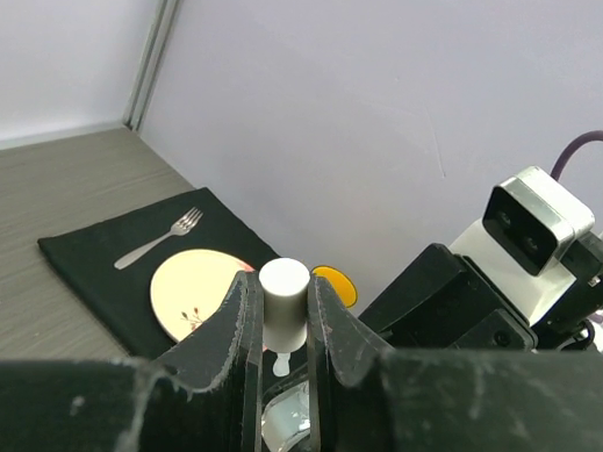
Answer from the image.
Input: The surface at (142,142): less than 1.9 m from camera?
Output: yes
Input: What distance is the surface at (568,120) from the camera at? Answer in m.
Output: 0.613 m
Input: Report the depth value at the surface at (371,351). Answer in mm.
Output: 84 mm
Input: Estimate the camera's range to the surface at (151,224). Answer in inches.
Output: 29.9 in
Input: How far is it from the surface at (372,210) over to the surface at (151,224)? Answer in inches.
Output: 14.8 in
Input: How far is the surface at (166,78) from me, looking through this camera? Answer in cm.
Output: 91.4 cm
